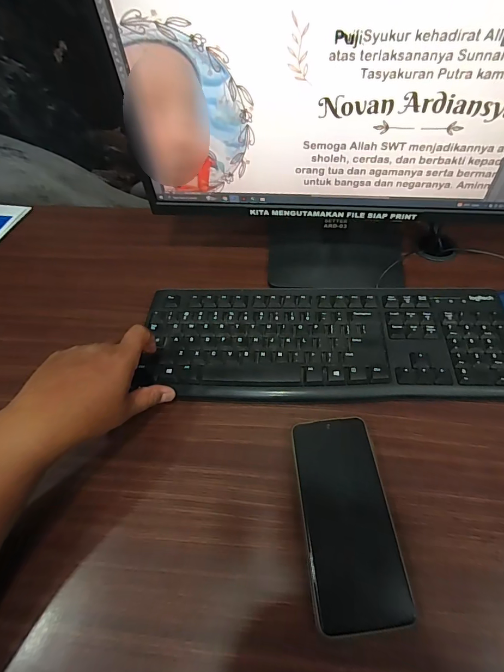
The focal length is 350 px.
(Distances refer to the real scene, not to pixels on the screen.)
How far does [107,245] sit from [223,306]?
0.879ft

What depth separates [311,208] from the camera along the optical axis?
44.0 cm

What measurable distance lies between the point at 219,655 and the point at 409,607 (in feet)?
0.486

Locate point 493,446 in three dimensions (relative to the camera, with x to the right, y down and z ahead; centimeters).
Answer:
(24.2, 11.0, 34.0)

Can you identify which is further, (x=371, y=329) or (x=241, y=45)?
(x=371, y=329)

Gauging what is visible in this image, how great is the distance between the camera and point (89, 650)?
28.9cm

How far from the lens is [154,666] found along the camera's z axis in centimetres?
28.2

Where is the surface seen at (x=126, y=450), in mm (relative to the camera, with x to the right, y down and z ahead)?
(-126, 116, 377)

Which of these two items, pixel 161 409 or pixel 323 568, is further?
pixel 161 409

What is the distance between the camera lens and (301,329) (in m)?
0.417

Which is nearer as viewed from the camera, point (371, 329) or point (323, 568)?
point (323, 568)

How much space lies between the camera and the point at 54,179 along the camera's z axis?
0.620 m

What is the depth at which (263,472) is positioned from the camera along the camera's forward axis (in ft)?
1.144

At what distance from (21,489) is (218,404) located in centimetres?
18.4

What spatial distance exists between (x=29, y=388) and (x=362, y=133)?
0.404m

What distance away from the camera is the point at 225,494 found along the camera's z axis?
34.2 centimetres

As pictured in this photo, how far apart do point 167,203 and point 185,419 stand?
0.923ft

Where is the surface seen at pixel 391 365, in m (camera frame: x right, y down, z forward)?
(0.156, 0.032, 0.380)

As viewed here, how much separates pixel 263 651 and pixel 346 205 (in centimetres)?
44.5

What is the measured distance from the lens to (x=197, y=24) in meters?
0.309

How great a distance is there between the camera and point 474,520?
0.308m
